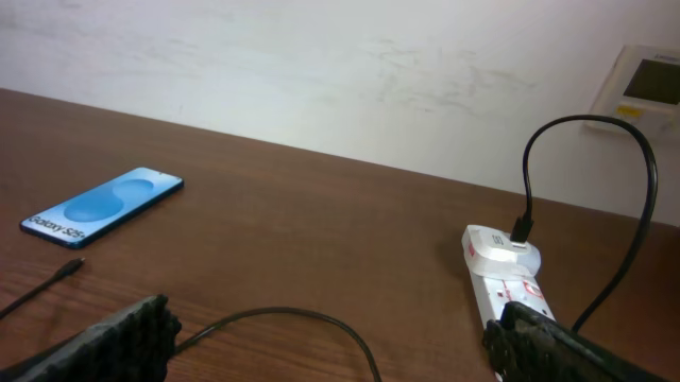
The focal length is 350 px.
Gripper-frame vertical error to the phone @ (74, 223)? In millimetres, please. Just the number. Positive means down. 105
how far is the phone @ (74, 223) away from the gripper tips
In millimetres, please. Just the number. 371
